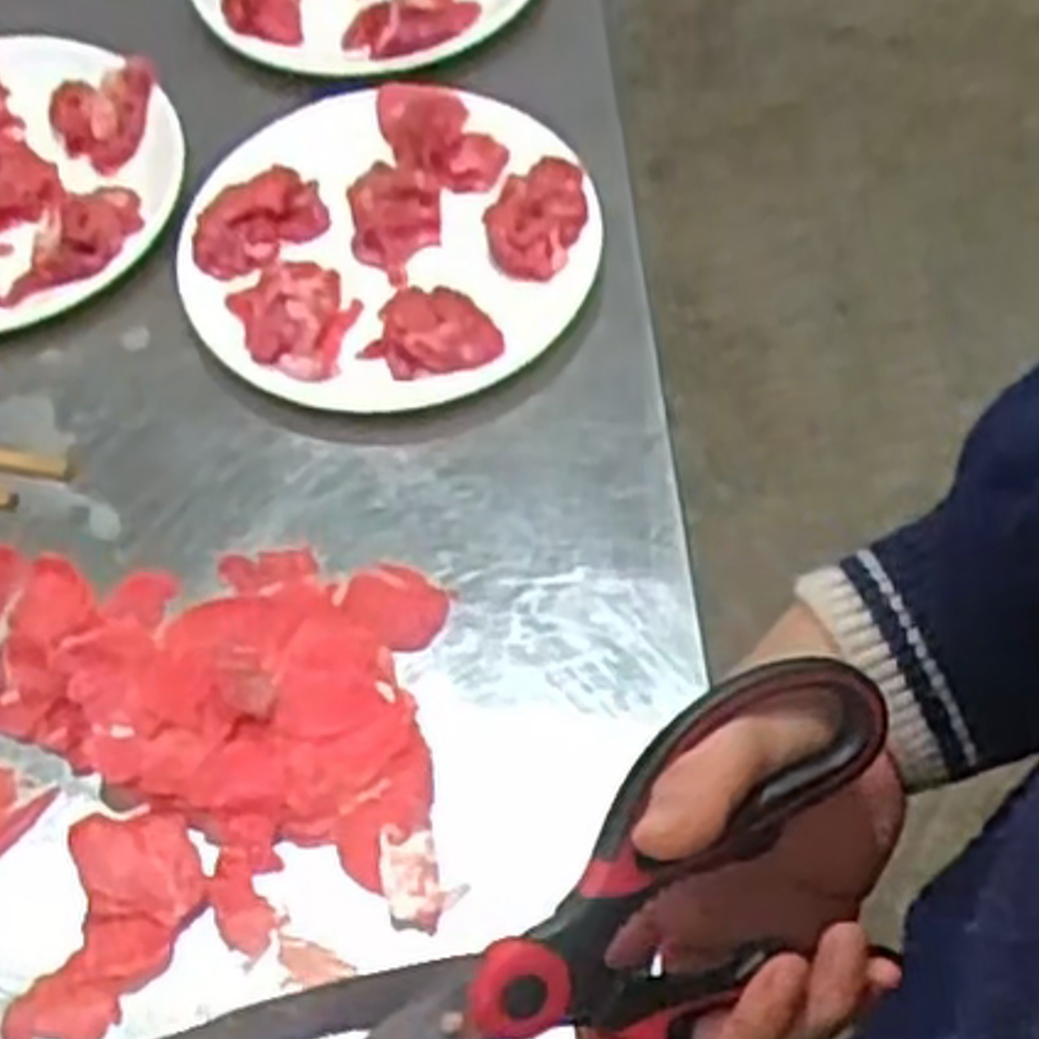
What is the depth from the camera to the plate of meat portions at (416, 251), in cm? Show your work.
Edges: (176, 251), (603, 249)
Actual size across the view ≈ 18.0 cm
Size in pixels = √((603 - 176)² + (251 - 249)²) = 427 px
Focal length ≈ 1540 px
Distance = focal length × actual size / size in pixels = 1540 × 18.0 / 427 = 64.9 cm
